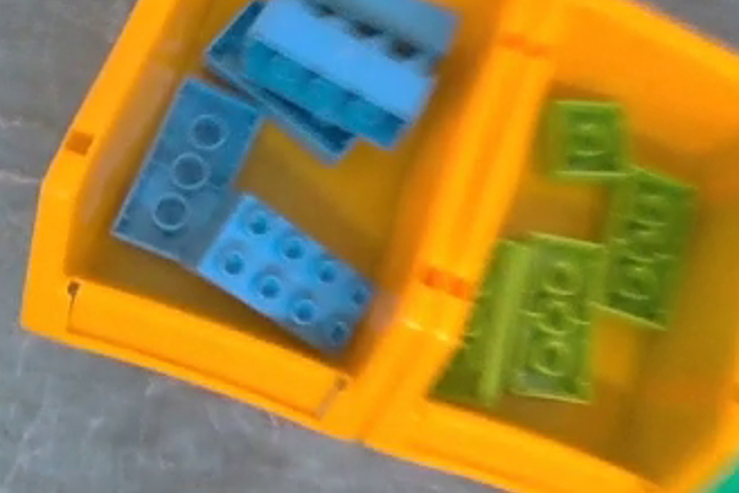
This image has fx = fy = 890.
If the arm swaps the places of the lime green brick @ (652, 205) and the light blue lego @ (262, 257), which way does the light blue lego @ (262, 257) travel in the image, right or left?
right
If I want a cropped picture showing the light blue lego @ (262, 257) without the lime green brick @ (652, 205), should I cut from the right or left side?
right
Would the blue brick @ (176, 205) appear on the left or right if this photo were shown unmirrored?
left
